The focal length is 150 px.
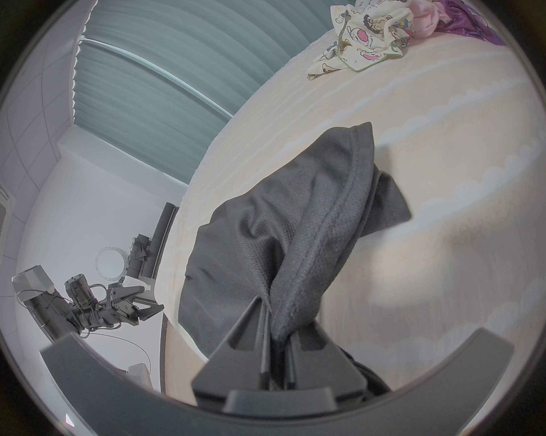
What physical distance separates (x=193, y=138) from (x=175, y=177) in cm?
95.8

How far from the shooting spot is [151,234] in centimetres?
183.5

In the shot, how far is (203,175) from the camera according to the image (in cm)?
74.0

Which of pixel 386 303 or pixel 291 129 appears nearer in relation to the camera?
pixel 386 303

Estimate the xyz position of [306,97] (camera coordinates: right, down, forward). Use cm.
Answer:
(6.8, -24.4, 24.1)

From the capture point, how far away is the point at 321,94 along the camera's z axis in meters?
0.204

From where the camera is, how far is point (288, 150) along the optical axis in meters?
0.202

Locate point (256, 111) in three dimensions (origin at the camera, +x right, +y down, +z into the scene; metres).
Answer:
(-0.065, -0.418, 0.499)

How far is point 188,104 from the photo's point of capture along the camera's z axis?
3.931ft

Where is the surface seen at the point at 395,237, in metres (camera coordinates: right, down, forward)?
(0.077, 0.012, 0.076)

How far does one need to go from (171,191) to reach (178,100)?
145.6cm

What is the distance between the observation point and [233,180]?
0.321 m

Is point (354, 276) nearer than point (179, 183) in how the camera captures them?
Yes

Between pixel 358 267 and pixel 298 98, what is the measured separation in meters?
0.348

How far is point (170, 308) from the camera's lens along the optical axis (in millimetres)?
343

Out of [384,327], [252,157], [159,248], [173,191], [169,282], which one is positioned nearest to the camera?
[384,327]

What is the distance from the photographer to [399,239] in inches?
2.89

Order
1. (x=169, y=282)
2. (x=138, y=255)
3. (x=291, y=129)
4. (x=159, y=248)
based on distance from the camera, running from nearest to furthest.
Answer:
(x=291, y=129) < (x=169, y=282) < (x=138, y=255) < (x=159, y=248)

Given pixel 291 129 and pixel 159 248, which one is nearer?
pixel 291 129

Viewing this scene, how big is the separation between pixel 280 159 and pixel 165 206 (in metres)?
2.492

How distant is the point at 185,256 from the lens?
396mm

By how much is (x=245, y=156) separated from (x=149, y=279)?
2.253m

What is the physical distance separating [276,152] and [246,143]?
20.2 cm
